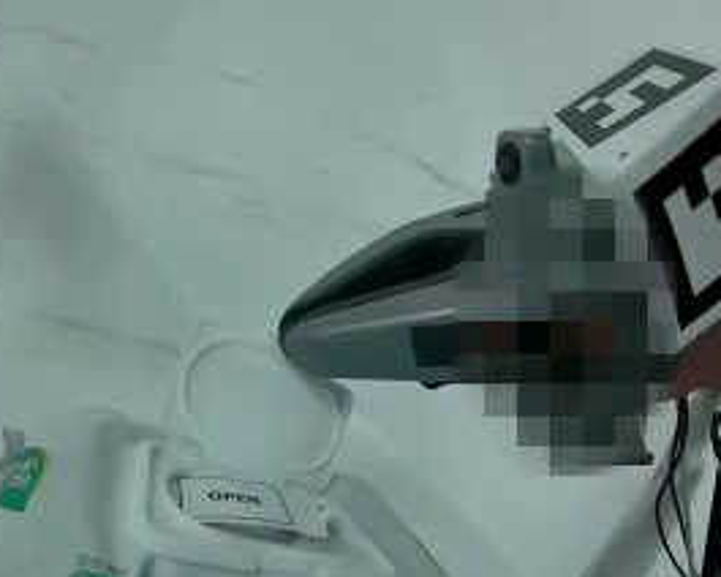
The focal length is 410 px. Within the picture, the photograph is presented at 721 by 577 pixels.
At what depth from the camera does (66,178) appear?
1.281 feet

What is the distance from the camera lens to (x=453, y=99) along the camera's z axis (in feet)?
1.962

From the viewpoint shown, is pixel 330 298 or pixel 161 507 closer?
pixel 161 507

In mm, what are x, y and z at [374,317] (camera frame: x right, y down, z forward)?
(5, 11, 171)

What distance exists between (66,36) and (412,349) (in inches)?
19.62

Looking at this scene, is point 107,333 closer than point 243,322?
Yes

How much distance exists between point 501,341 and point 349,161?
16.44 inches

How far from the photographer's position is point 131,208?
0.428m

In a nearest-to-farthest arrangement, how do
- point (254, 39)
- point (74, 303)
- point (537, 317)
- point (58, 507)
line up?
point (58, 507) → point (537, 317) → point (74, 303) → point (254, 39)

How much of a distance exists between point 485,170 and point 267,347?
1.761 ft

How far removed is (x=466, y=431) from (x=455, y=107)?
1.577 feet

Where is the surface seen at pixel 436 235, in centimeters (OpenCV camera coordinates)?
(3.6, -2.5, 21.1)

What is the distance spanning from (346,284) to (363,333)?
0.136 feet

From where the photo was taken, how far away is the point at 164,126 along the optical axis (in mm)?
436

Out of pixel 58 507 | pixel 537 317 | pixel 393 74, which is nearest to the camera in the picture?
pixel 58 507

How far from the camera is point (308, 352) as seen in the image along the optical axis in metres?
0.178

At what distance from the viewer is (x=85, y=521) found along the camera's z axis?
0.090m

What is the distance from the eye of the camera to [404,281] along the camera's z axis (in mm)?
218

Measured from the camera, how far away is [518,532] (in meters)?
0.810

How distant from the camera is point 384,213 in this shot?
0.572 meters

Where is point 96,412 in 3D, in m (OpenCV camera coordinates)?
(-0.103, 0.047, 0.136)

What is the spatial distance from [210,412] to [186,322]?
34.0 cm

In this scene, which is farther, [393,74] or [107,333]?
[393,74]
